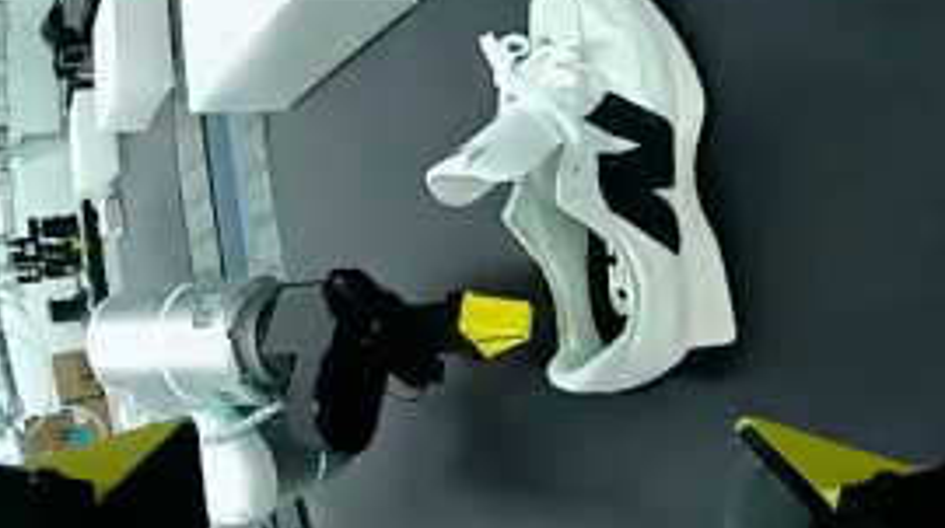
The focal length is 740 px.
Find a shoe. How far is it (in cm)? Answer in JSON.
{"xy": [593, 134], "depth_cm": 44.3}
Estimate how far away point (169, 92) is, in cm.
164.5
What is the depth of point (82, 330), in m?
3.933
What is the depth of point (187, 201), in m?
1.568
